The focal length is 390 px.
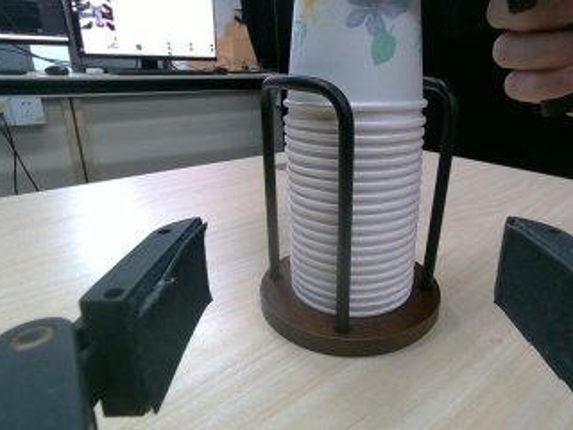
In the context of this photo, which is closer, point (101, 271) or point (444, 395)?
point (444, 395)

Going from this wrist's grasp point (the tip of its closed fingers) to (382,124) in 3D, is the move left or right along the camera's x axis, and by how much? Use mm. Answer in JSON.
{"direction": "right", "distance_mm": 24}

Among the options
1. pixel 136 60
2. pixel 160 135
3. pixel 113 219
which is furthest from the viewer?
pixel 136 60

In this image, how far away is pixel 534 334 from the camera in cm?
8.1

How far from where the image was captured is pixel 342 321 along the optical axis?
7.48 inches

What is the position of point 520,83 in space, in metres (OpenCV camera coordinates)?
(0.125, -0.070, 0.198)

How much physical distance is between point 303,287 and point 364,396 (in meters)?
0.067

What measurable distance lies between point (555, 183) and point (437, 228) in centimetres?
36.1

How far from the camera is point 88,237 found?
0.331 meters

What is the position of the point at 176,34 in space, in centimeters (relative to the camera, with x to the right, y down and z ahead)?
(-48.5, -79.8, 175.2)

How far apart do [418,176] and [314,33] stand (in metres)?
0.084

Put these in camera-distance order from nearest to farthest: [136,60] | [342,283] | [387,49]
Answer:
1. [387,49]
2. [342,283]
3. [136,60]

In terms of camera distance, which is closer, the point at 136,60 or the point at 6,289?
the point at 6,289

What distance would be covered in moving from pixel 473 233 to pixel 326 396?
0.223 meters

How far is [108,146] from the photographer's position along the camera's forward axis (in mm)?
1495

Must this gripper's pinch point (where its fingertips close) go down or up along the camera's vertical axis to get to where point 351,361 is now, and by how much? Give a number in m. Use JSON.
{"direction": "down", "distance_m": 0.064}

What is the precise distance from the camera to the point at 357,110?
0.167 meters

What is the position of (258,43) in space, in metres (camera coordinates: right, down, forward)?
(-0.130, -0.814, 1.859)

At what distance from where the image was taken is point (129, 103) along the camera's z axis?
1.497 meters

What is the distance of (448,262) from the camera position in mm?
280

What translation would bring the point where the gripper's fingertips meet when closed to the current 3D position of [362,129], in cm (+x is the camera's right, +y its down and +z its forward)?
(1.6, -4.5, 5.6)

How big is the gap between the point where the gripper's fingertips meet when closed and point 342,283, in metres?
0.076

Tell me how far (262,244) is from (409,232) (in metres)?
0.143

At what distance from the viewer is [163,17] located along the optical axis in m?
1.708

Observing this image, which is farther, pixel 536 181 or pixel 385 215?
pixel 536 181

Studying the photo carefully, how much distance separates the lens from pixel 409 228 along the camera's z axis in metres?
0.197

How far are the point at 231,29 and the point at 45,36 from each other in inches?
30.36
